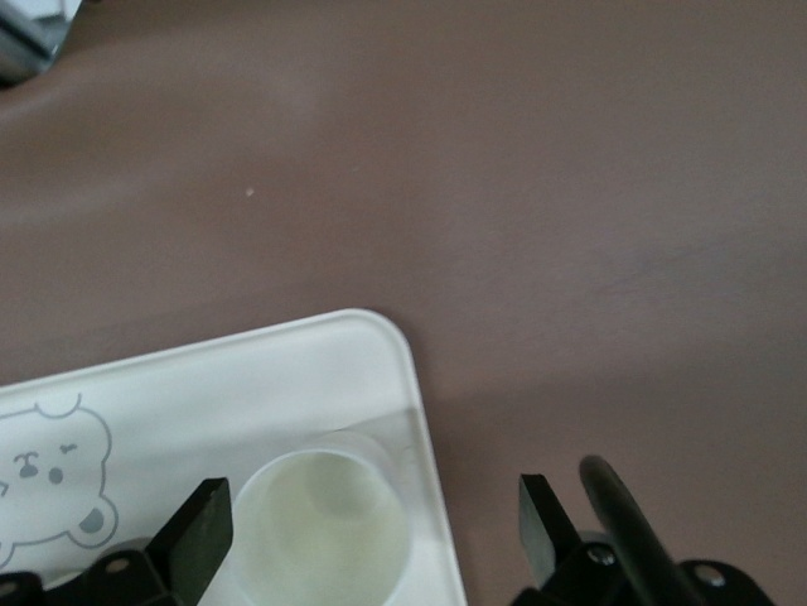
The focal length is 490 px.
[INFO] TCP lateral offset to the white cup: left: 4 cm
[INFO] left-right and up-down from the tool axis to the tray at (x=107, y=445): left: 16 cm and down: 4 cm
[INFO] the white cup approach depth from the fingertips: 10 cm
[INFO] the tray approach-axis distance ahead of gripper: 12 cm
